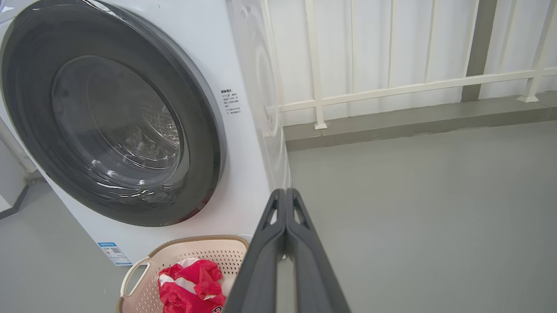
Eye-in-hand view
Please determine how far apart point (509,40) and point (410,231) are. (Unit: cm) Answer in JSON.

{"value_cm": 126.2}

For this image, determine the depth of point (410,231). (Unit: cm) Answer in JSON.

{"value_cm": 68.4}

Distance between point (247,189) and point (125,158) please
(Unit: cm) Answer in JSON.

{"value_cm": 34.5}

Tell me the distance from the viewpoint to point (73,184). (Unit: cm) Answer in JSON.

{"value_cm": 54.2}

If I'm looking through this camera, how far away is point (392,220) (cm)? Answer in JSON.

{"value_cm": 74.0}

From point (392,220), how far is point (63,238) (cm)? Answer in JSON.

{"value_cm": 146.5}

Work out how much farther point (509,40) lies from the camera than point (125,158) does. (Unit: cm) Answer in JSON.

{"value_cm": 56.9}

